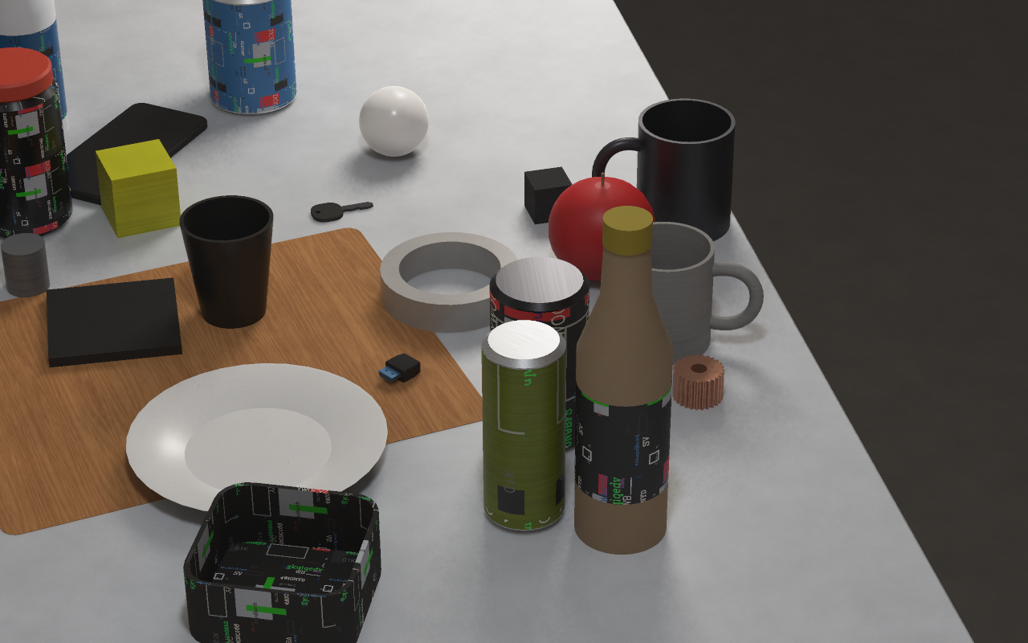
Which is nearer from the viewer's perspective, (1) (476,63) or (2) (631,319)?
(2) (631,319)

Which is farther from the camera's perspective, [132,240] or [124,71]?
[124,71]

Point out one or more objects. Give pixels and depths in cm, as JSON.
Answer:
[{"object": "ball", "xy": [393, 121], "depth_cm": 194.4}]

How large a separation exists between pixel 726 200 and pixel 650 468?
40.5 cm

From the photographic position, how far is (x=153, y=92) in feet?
6.830

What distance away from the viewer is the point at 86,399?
168.5cm

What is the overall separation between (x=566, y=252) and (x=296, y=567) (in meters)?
0.378

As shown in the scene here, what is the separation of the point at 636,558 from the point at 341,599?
0.680ft

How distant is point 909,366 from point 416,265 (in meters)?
1.224

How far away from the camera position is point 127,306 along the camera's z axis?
5.818 ft

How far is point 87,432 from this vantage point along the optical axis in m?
1.652

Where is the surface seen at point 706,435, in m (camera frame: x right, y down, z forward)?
(0.132, 0.078, 1.646)

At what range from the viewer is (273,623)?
1443mm

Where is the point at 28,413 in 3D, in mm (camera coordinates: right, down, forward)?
(-338, 64, 1671)

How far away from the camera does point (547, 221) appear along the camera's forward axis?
74.38 inches

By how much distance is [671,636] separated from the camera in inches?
57.81

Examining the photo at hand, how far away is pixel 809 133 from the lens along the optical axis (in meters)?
3.408
